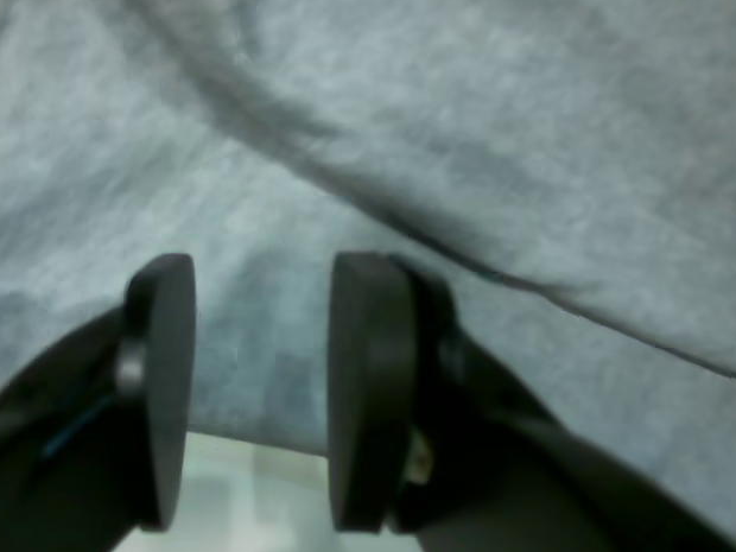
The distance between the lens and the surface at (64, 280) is 15.8 centimetres.
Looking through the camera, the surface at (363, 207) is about 20.8 centimetres away.
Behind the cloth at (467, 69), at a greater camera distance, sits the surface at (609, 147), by 4.1 centimetres.
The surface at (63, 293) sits 15.8 centimetres from the camera.
